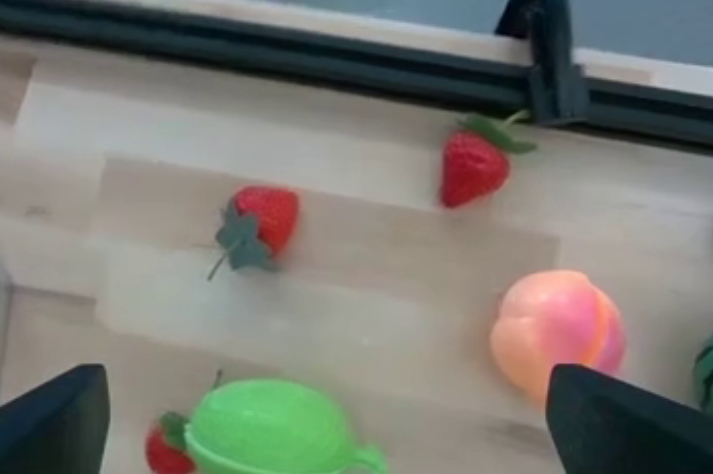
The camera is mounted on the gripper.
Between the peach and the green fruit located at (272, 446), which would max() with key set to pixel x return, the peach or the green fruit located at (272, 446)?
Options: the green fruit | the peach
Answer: the peach
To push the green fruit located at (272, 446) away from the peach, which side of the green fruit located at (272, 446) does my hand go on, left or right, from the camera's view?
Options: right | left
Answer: right
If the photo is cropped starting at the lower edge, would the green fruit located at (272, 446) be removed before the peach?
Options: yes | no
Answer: yes
